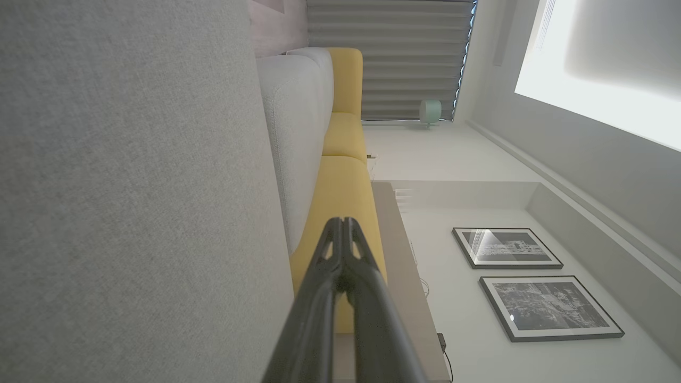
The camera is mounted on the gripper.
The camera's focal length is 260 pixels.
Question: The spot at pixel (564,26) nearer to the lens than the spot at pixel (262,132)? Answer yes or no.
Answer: No.

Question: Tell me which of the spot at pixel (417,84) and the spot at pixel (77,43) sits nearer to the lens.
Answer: Looking at the spot at pixel (417,84) and the spot at pixel (77,43), what sits nearer the lens is the spot at pixel (77,43).

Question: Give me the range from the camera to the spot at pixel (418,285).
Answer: The estimated depth of the spot at pixel (418,285) from the camera is 1.22 m.

